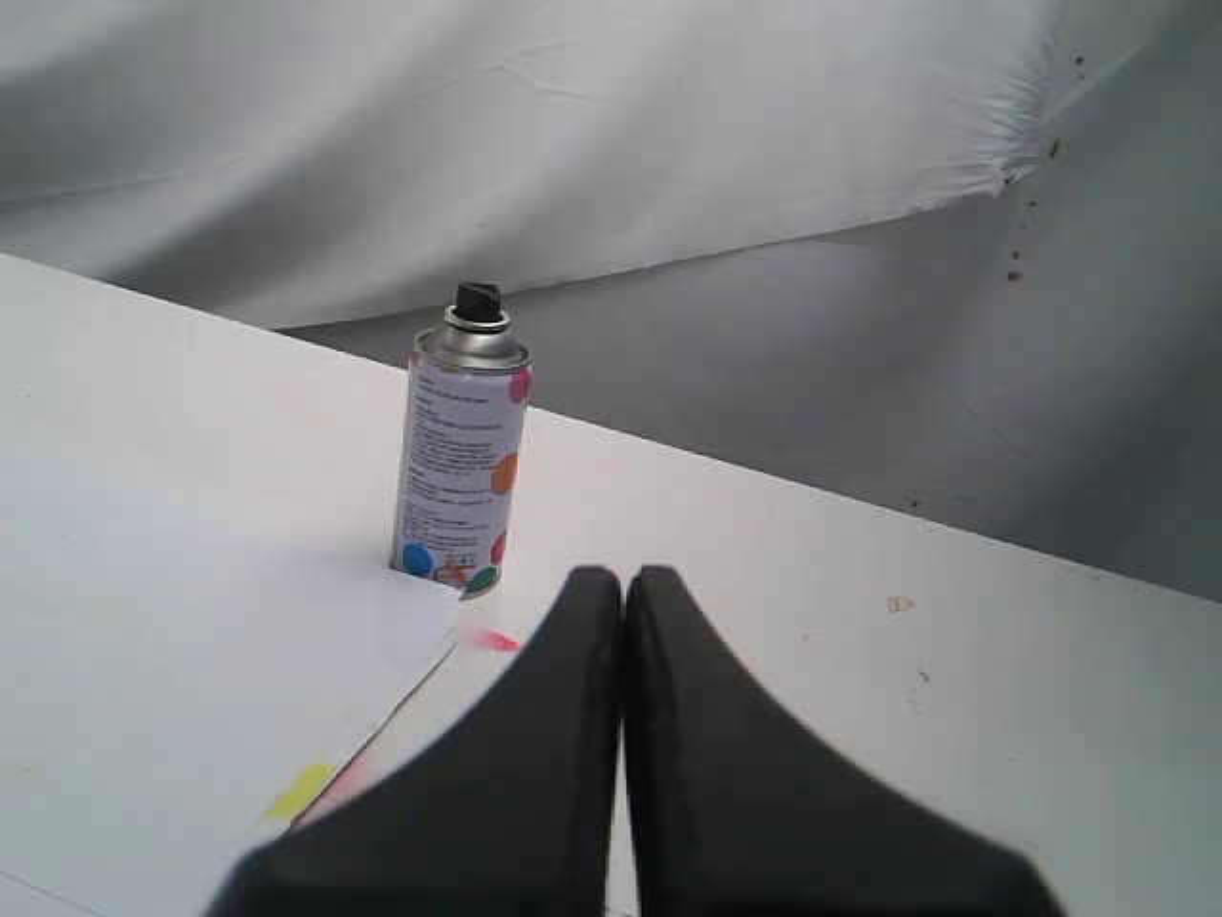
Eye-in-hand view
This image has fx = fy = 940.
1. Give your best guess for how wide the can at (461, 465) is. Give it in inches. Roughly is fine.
About 2 inches.
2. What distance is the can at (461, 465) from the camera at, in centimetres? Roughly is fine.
The can at (461, 465) sits about 46 centimetres away.
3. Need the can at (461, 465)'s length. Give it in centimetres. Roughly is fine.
Estimated 16 centimetres.
